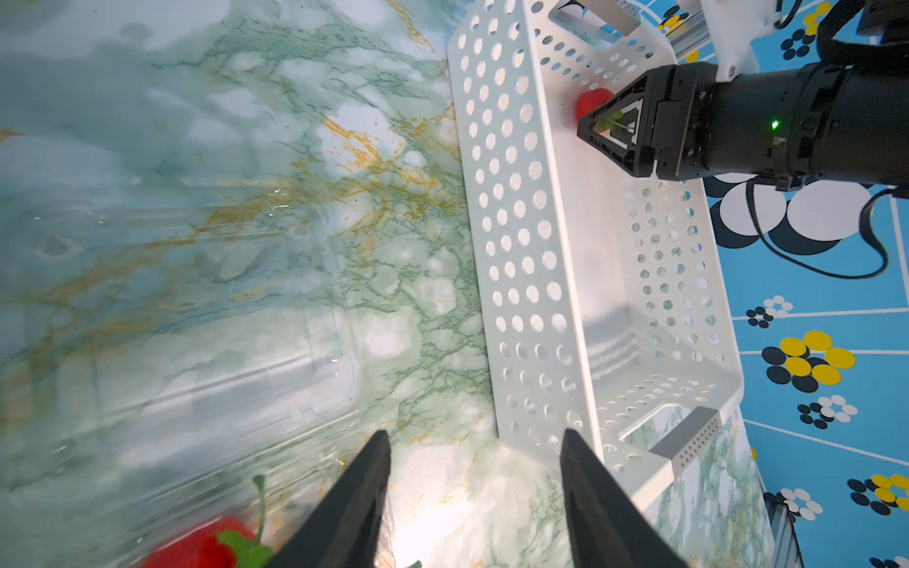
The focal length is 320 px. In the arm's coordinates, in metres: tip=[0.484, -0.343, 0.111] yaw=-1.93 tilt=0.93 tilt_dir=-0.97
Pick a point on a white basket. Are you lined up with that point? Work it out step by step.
White basket: pixel (629, 363)
Going straight down, the gripper lands at: (365, 409)
Error right in the image ~ 0.255 m
Error up in the image ~ 0.017 m
Image right, in the arm's axes = (cos(yaw), sin(yaw)) = (cos(-1.93), sin(-1.93)) = (-0.352, -0.936)
Image up, in the arm's axes = (-sin(yaw), cos(yaw)) = (0.936, -0.352)
Move = error right * image right + error up * image up = 0.255 * (-0.352, -0.936) + 0.017 * (0.936, -0.352) = (-0.074, -0.245) m
Target = tip + move = (0.484, -0.343) + (-0.074, -0.245) = (0.410, -0.588) m
Length of the move = sqrt((-0.074)**2 + (-0.245)**2) = 0.256 m
Lined up (within 0.02 m)? 0.256 >= 0.02, so no
